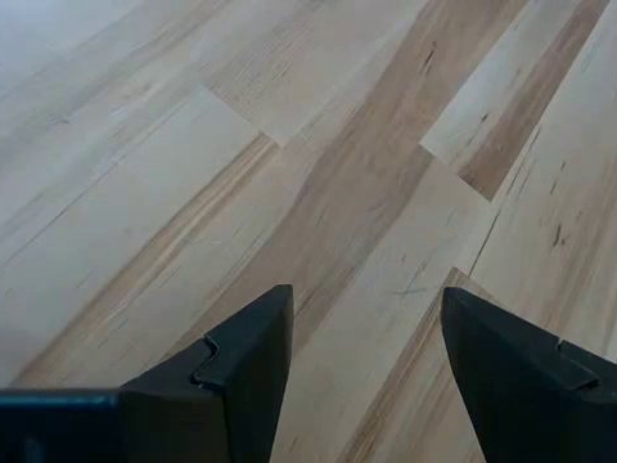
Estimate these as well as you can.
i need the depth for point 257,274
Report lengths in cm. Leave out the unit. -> 16
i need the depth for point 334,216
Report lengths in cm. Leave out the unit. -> 17
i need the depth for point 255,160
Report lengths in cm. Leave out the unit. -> 18
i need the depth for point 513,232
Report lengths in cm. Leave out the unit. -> 19
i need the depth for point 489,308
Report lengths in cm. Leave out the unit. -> 9
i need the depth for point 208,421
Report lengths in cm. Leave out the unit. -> 5
